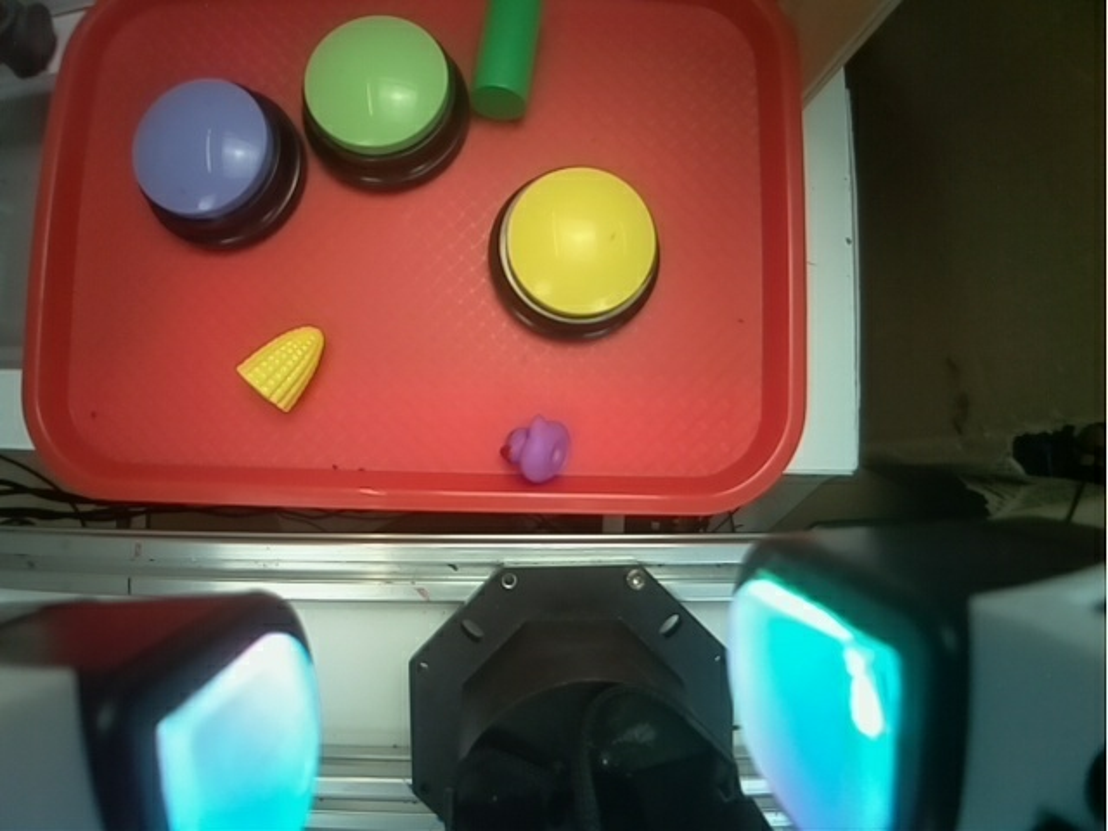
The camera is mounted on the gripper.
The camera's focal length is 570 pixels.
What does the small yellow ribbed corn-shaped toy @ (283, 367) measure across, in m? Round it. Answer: 0.03 m.
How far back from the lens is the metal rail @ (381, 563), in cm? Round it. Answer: 28 cm.
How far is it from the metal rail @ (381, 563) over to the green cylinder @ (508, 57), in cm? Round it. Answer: 26 cm.
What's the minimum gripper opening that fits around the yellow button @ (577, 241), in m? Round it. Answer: 0.07 m.
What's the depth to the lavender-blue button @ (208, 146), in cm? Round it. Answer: 26 cm.
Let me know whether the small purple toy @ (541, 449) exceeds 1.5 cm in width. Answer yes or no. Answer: Yes.
